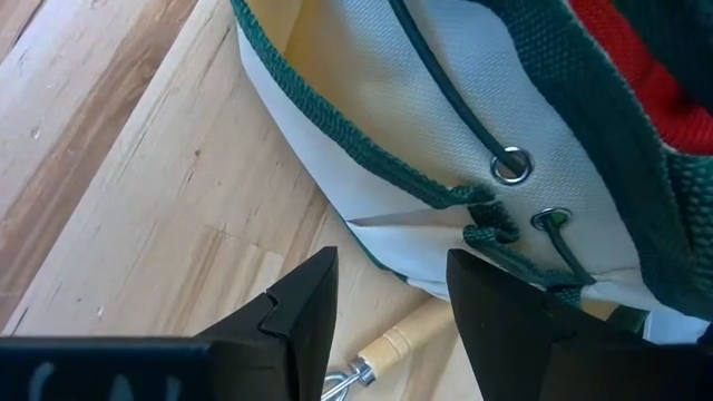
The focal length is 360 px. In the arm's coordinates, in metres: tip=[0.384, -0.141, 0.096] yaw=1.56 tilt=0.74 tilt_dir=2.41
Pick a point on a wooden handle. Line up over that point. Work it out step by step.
Wooden handle: at (429, 319)
Where the gripper would land: (290, 267)
Error right in the image ≈ 0.080 m
Error up in the image ≈ -0.029 m
Image right, in the arm's axes = (cos(yaw), sin(yaw)) = (cos(1.56), sin(1.56)) = (0.011, 1.000)
Image up, in the arm's axes = (-sin(yaw), cos(yaw)) = (-1.000, 0.011)
Move = error right × image right + error up × image up = 0.080 × (0.011, 1.000) + (-0.029) × (-1.000, 0.011) = (0.030, 0.080) m
Goal = tip + move = (0.384, -0.141) + (0.030, 0.080) = (0.414, -0.061) m
Length of the move = √(0.030² + 0.080²) = 0.085 m
Lined up before moving (within 0.02 m)? 0.085 ≥ 0.02, so no
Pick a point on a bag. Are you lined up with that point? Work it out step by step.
Bag: at (451, 72)
Where the gripper would land: (290, 267)
Error right in the image ≈ -0.013 m, ignoring height (the point only appears right of the landing spot because of the viewpoint)
Error up in the image ≈ 0.041 m
Image right, in the arm's axes = (cos(yaw), sin(yaw)) = (cos(1.56), sin(1.56)) = (0.011, 1.000)
Image up, in the arm's axes = (-sin(yaw), cos(yaw)) = (-1.000, 0.011)
Move = error right × image right + error up × image up = -0.013 × (0.011, 1.000) + 0.041 × (-1.000, 0.011) = (-0.041, -0.013) m
Goal = tip + move = (0.384, -0.141) + (-0.041, -0.013) = (0.343, -0.154) m
Length of the move = √((-0.041)² + (-0.013)²) = 0.043 m
Lined up (within 0.02 m)? 0.043 ≥ 0.02, so no
